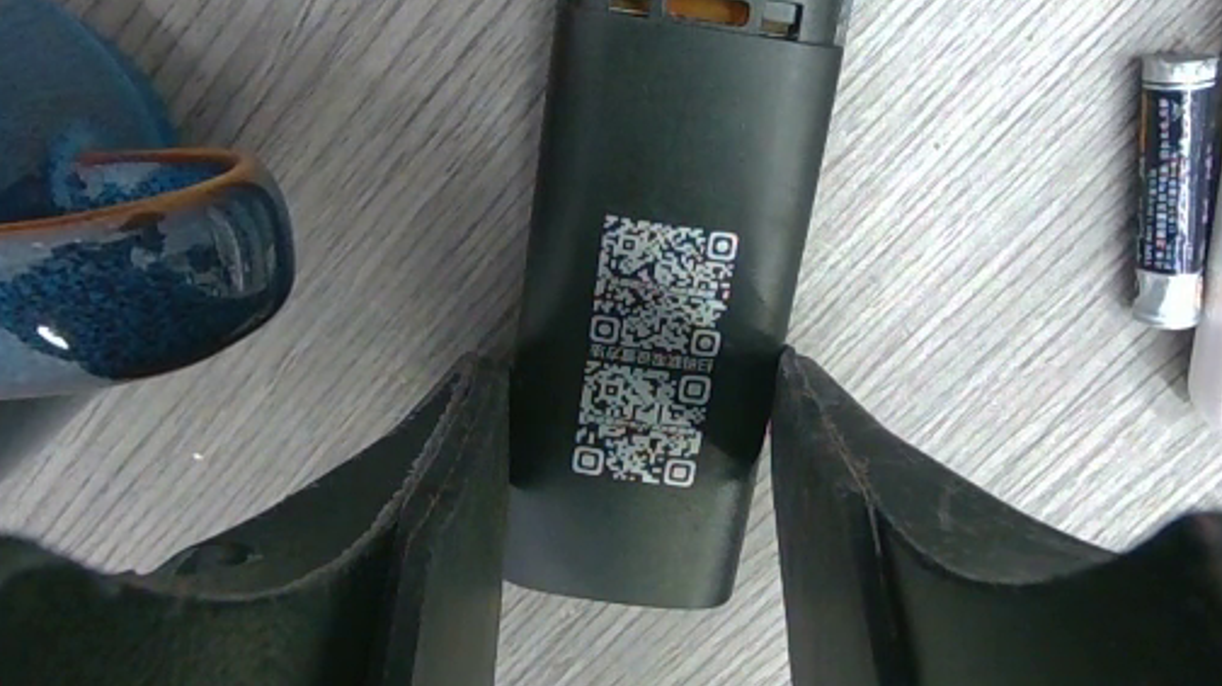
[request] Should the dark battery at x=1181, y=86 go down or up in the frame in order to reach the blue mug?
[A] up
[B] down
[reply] [B] down
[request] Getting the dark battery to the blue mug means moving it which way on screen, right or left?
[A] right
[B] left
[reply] [B] left
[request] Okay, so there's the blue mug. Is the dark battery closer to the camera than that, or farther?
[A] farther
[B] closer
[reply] [A] farther
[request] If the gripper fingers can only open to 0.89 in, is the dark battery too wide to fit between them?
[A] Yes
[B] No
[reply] [B] No
